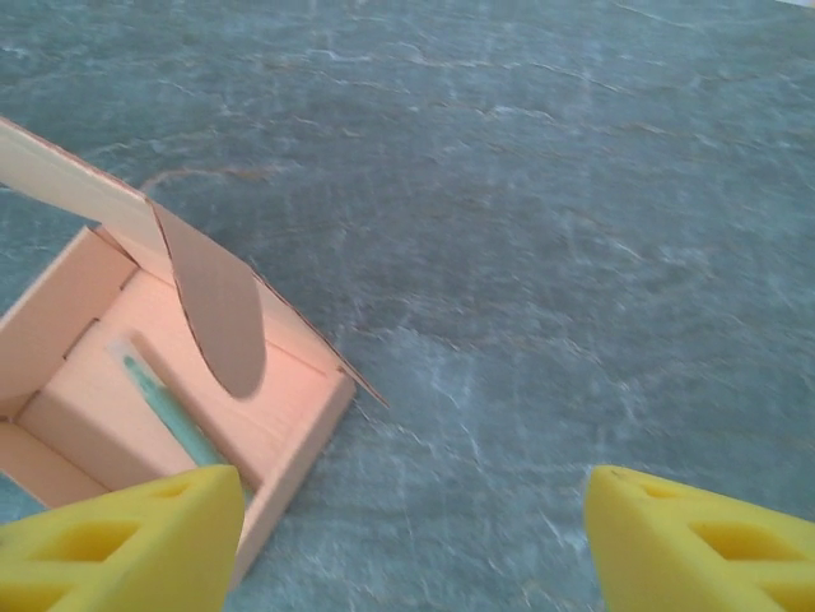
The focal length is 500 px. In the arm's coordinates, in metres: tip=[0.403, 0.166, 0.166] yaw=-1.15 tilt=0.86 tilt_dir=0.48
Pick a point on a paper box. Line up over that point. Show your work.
Paper box: at (55, 408)
Where the gripper would land: (435, 504)
Gap right in the picture ≈ -0.194 m
Gap up in the picture ≈ 0.045 m
Picture right, in the arm's axes = (cos(yaw), sin(yaw)) = (cos(-1.15), sin(-1.15)) = (0.408, -0.913)
Picture up, in the arm's axes = (-sin(yaw), cos(yaw)) = (0.913, 0.408)
Move = gap right × picture right + gap up × picture up = -0.194 × (0.408, -0.913) + 0.045 × (0.913, 0.408) = (-0.038, 0.195) m
Target = tip + move = (0.403, 0.166) + (-0.038, 0.195) = (0.365, 0.361) m
Distance to move = √((-0.038)² + 0.195²) = 0.199 m
Lined up already (within 0.02 m)? 0.199 ≥ 0.02, so no
